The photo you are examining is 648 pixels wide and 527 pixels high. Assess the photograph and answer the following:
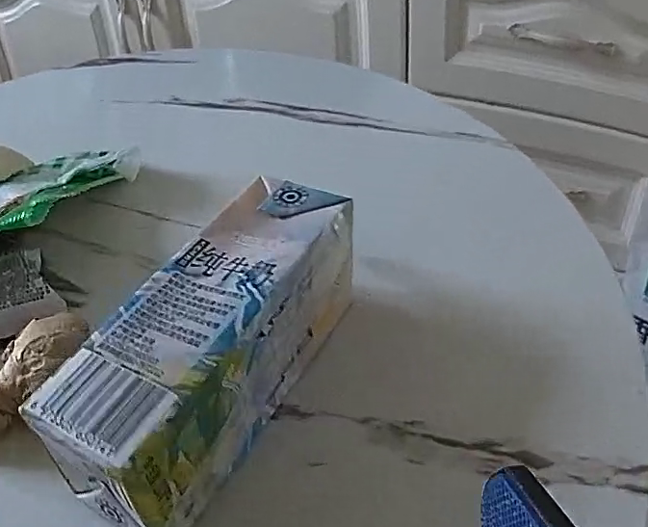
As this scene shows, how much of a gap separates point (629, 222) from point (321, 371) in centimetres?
73.2

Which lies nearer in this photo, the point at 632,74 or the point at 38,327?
the point at 38,327

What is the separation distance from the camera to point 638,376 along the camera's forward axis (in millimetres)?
204

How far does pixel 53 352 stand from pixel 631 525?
0.652 ft

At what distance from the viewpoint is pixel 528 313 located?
0.755 feet

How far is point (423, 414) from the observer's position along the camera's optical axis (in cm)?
19.5

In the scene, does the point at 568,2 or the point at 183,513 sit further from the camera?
the point at 568,2

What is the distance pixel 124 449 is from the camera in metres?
0.128

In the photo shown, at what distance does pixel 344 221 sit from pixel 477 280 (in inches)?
3.02

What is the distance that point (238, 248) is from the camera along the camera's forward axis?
0.612 ft

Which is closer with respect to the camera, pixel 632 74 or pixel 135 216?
pixel 135 216

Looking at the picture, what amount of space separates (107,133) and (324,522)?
290mm

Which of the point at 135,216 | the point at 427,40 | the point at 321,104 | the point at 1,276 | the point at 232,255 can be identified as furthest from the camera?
the point at 427,40

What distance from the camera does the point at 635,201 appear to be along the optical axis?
0.762m

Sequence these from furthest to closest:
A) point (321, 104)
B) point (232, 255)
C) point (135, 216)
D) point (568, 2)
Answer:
1. point (568, 2)
2. point (321, 104)
3. point (135, 216)
4. point (232, 255)

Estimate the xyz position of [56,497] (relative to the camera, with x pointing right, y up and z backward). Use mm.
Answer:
(-85, -76, -168)

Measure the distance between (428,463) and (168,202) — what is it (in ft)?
0.610

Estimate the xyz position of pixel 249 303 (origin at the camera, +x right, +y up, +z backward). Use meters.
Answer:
(-0.021, -0.011, -0.165)

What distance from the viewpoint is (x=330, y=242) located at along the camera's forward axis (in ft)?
0.642

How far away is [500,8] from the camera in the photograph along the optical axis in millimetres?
678

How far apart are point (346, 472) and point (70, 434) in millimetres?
86

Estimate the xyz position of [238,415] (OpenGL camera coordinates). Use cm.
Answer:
(-2.4, -4.4, -16.7)

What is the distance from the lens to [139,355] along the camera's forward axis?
15.1cm
